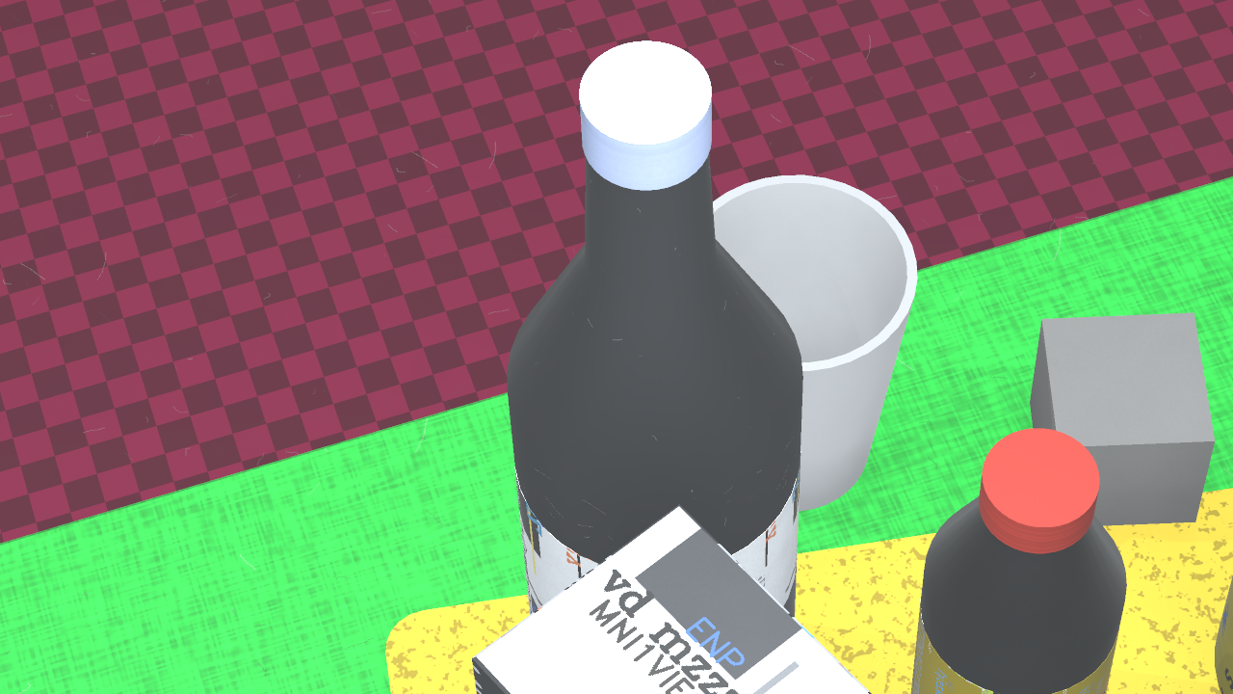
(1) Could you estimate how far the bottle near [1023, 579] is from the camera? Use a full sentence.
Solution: The distance between the camera and the bottle near [1023, 579] comes out to 82.4 centimeters.
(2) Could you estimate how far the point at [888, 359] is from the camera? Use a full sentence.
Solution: The distance between the camera and the point at [888, 359] comes out to 94.5 centimeters.
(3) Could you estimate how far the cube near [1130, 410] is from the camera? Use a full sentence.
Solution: The distance between the camera and the cube near [1130, 410] comes out to 96.6 centimeters.
